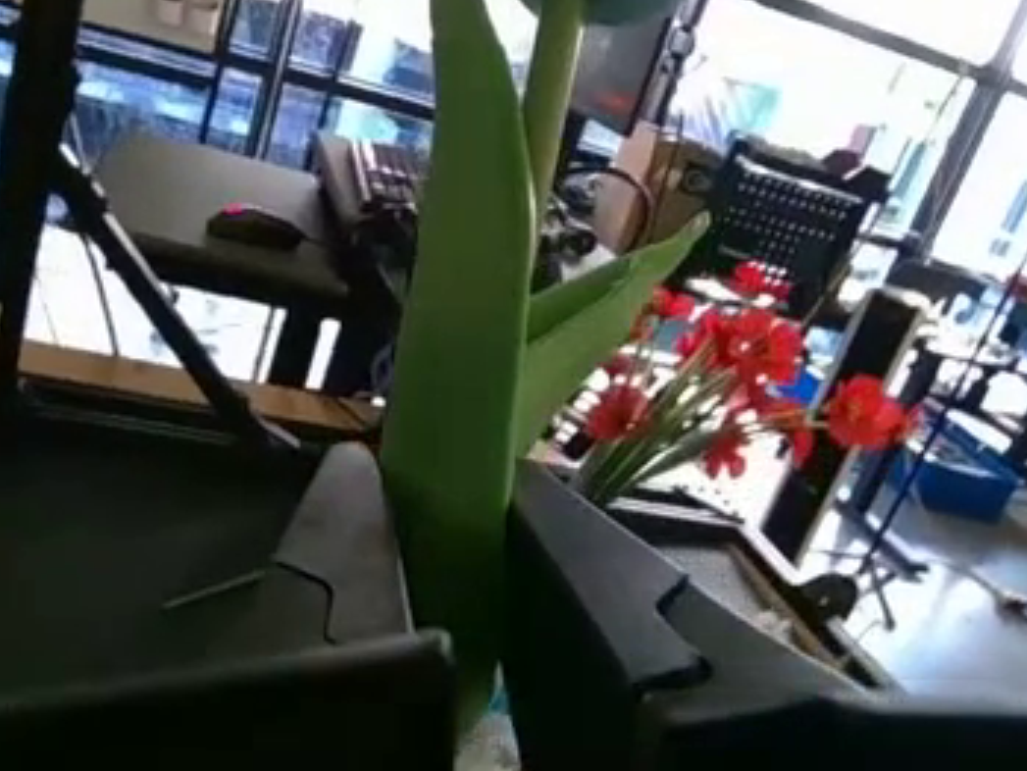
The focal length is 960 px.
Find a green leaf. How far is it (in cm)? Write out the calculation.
Pixel: (463, 322)
Edge pixels: (404, 323), (521, 333)
Span in the image = √((521 − 404)² + (333 − 323)²) = 117 px
Physical span ≈ 1.3 cm
Depth = focal length × physical span / span in the image = 960 × 1.3 / 117 = 10.7 cm
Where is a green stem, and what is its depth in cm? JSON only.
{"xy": [560, 10], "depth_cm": 11.2}
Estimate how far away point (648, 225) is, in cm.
281.7
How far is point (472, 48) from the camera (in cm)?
10.3
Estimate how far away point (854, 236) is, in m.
2.752
